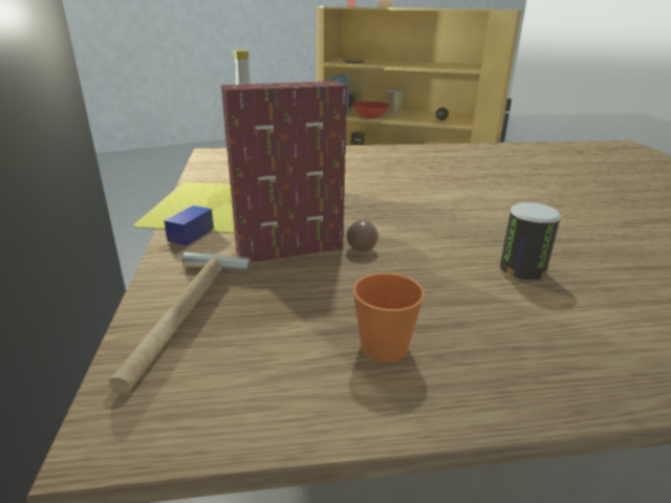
**Question:** Give the range difference of pixel (445,167) relative to the box at (286,167).
**Answer:** I'd say 55.9 centimetres.

**Question:** The hammer at (176,314) and the block at (189,224): which is further from the camera?
**Answer:** I'd go with the block.

**Question:** How far does the camera sit from the cup at (387,325)?
**Answer:** 54.5 centimetres, roughly.

**Question:** Is pixel (488,102) nearer than 80 centimetres to the camera or not? Answer yes or no.
**Answer:** no

